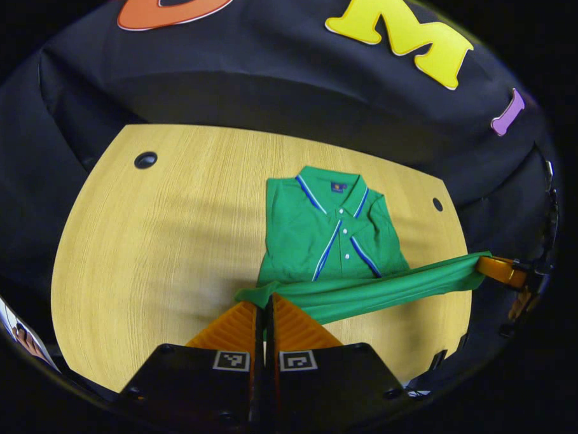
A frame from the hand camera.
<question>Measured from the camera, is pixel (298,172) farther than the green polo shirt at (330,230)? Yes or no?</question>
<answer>Yes</answer>
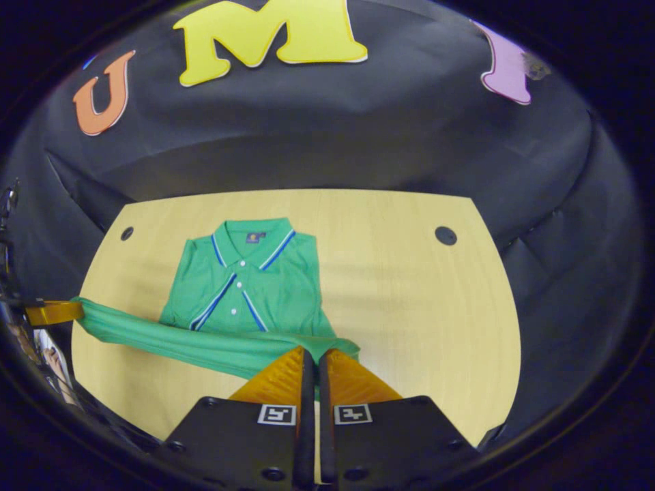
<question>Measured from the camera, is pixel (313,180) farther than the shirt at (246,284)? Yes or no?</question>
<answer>Yes</answer>
